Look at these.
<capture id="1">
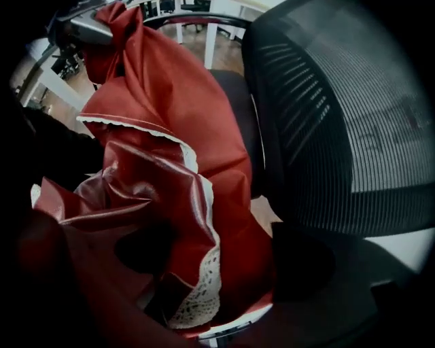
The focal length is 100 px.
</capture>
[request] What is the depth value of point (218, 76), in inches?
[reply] 12.2
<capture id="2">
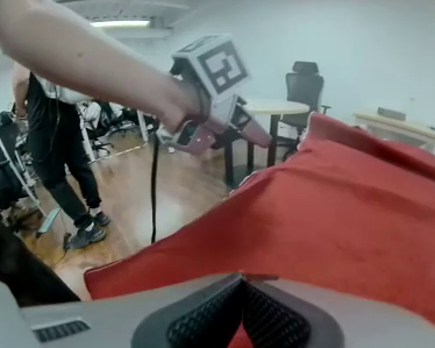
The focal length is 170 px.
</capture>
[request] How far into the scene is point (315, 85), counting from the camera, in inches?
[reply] 78.7
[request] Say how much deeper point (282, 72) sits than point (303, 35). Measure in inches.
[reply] 18.6
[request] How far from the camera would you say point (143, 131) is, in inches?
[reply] 132.2
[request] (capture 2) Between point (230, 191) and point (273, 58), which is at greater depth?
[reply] point (273, 58)
